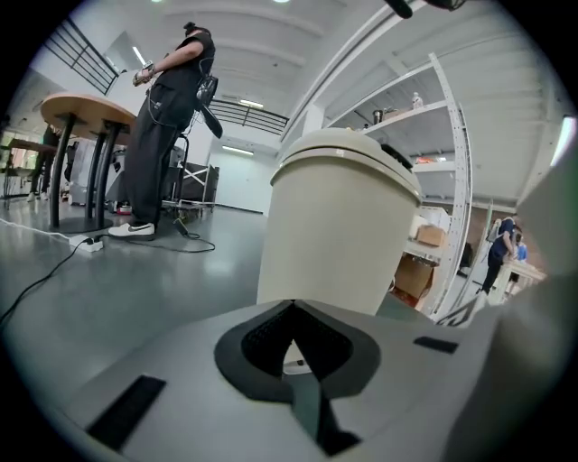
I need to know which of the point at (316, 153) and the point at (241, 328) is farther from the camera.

the point at (316, 153)

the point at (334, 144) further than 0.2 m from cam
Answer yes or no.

no

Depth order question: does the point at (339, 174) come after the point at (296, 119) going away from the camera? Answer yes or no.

no

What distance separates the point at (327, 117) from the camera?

2.249 m

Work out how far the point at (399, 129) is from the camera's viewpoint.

0.701 m

